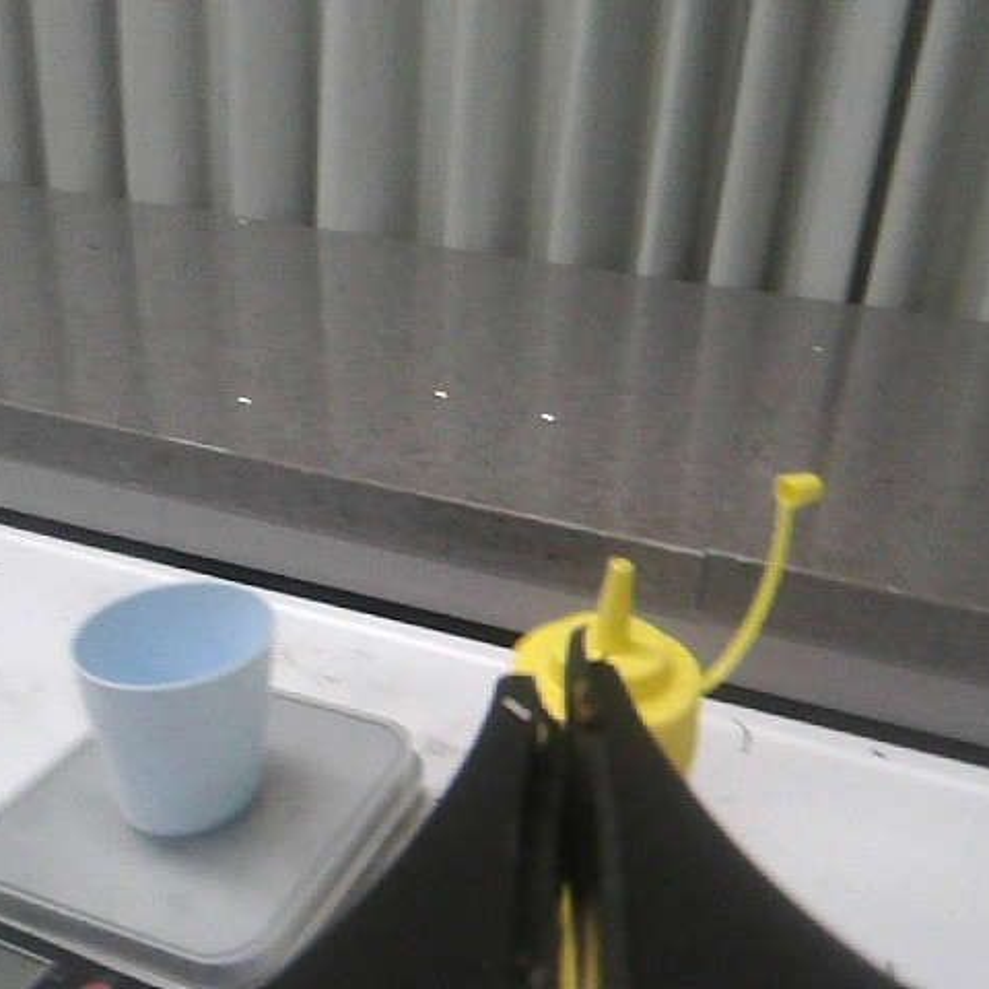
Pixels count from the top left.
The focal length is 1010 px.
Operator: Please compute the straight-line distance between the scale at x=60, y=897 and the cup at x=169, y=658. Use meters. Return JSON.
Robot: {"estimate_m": 0.095}
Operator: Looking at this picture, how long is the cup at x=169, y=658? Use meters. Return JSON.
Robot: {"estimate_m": 0.099}
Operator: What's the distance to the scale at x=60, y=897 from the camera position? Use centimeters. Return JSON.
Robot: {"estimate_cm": 38.6}
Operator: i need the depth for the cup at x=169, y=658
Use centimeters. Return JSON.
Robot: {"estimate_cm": 42.2}
